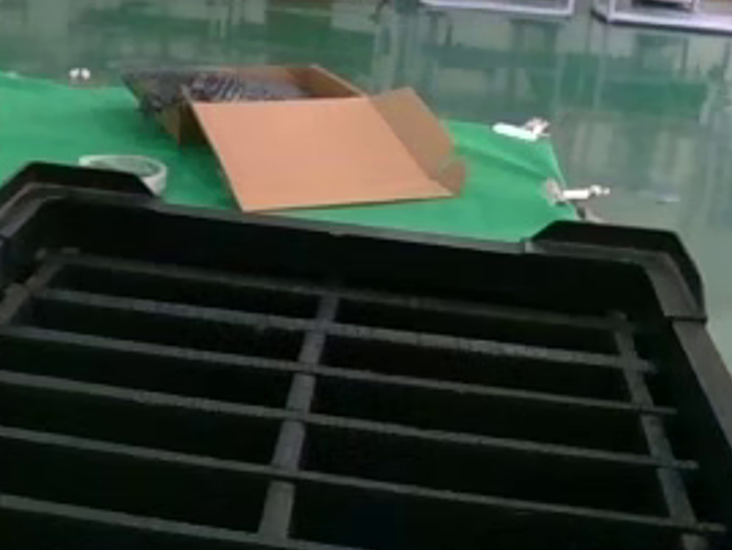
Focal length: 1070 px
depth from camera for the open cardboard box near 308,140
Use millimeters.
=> 1037
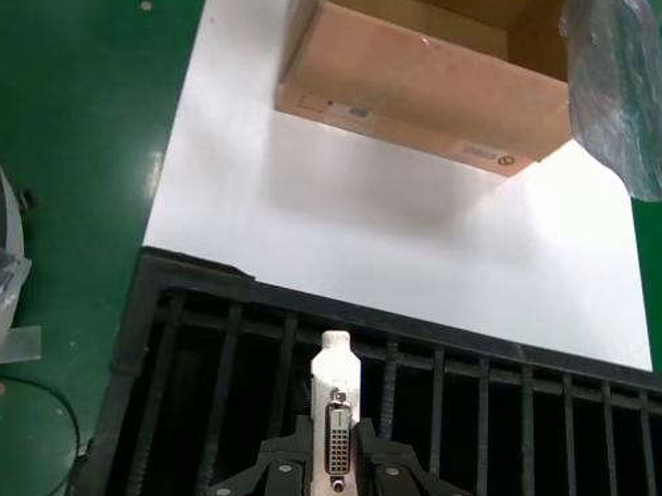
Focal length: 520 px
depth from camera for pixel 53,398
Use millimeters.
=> 1004
